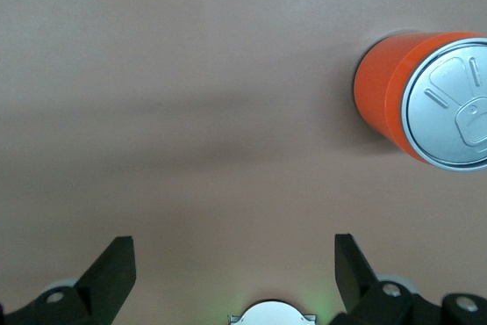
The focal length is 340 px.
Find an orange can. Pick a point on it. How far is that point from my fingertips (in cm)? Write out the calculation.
Where the fingertips would meet: pixel (235, 239), depth ≈ 16.4 cm
Orange can: pixel (449, 96), depth ≈ 40.9 cm
Forward = object depth - fingertip depth = 40.9 - 16.4 = 24.5 cm
Right of the fingertips ≈ 24.4 cm
Down from the fingertips ≈ -8.3 cm
Straight-line distance = sqrt(forward^2 + right^2 + down^2) = sqrt(24.5^2 + 24.4^2 + (-8.3)^2) = 35.6 cm
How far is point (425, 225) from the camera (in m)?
0.656
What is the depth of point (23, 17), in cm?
60.0
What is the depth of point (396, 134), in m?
0.451
